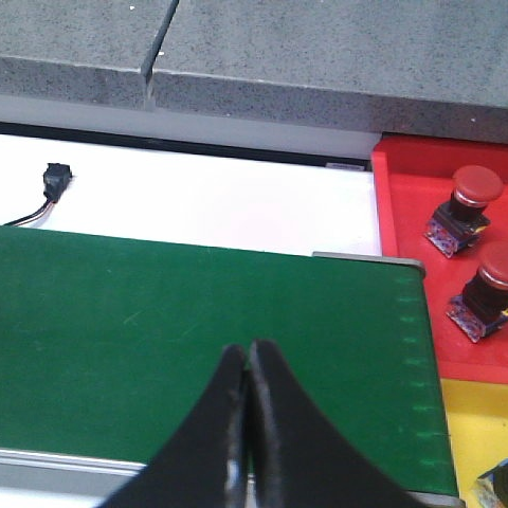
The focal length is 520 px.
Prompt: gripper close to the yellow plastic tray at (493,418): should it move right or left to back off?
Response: Left

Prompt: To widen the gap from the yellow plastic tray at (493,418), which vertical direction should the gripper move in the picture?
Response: Up

